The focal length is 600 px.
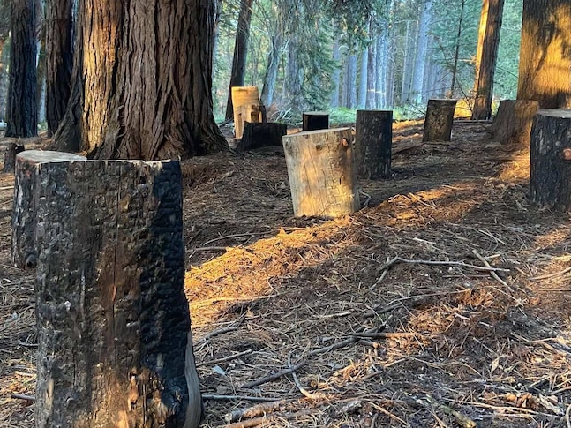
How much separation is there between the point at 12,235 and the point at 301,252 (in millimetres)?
2179

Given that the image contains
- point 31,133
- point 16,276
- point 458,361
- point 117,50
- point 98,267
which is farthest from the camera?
point 31,133

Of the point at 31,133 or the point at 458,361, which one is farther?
the point at 31,133

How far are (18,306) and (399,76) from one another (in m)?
46.1

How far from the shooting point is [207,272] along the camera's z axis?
4182 millimetres

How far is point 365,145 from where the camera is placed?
636 centimetres

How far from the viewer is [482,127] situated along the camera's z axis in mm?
10396

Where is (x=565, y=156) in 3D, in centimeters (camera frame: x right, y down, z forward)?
(221, -45, 465)

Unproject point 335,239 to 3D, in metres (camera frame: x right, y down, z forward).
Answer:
(0.37, 0.19, 4.44)

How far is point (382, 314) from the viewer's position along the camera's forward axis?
11.1 ft

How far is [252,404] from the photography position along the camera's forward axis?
8.58 ft

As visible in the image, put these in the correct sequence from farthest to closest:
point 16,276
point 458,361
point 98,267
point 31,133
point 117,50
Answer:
1. point 31,133
2. point 117,50
3. point 16,276
4. point 458,361
5. point 98,267

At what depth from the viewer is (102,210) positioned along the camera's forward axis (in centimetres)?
220

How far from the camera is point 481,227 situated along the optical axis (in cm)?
455

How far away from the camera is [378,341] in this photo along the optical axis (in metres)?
3.11

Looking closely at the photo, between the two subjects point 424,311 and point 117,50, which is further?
point 117,50

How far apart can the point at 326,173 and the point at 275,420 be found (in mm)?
2776

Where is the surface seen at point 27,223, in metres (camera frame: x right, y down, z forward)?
(-1.89, 0.07, 4.51)

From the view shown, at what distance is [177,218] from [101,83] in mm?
4438

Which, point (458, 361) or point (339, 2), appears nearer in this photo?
point (458, 361)

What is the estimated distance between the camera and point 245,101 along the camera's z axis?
11.1 meters

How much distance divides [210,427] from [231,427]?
0.10m

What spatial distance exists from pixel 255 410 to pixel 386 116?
4.33 metres
